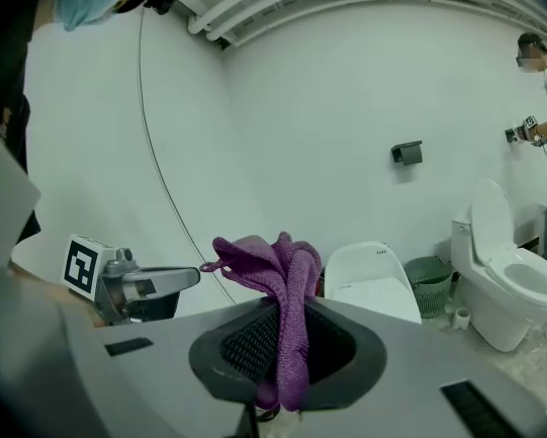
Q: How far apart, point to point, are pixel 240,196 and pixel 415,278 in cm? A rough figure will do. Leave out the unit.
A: 142
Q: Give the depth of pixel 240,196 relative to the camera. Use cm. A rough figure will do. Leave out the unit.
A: 104
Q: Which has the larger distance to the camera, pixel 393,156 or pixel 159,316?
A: pixel 393,156
